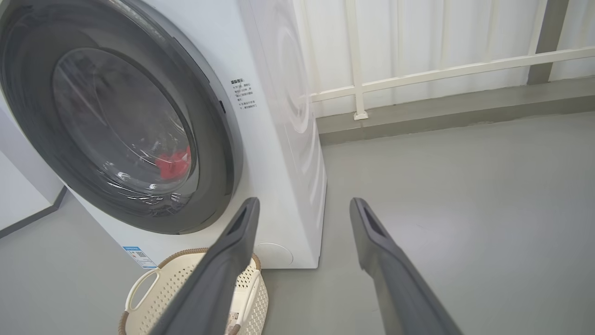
**What's the camera depth reading for the small dark notch @ <222, 106>?**
The small dark notch @ <222, 106> sits about 35.9 cm away.

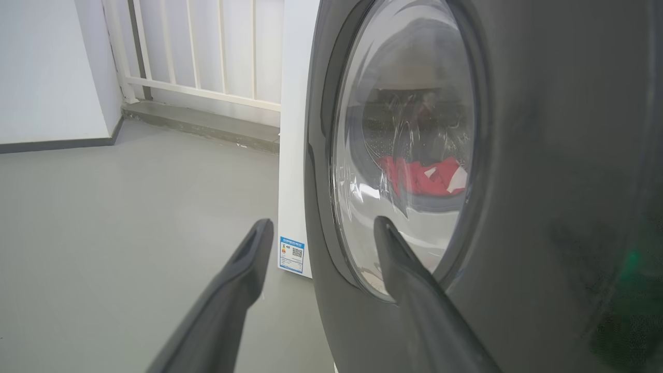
**What's the camera depth reading for the white railing @ <222, 51>?**
The white railing @ <222, 51> sits about 106.8 cm away.

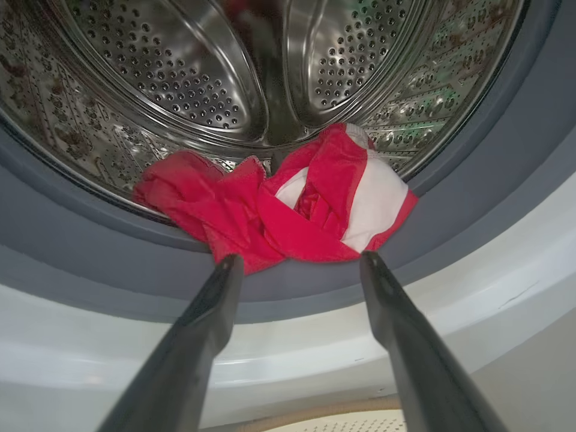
**What's the camera depth reading for the surface at <291, 266>?**
The surface at <291, 266> sits about 21.8 cm away.

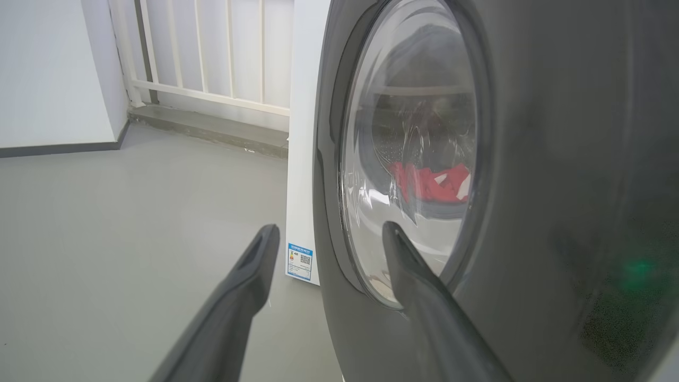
**What's the camera depth reading for the white railing @ <202, 53>?**
The white railing @ <202, 53> sits about 109.9 cm away.

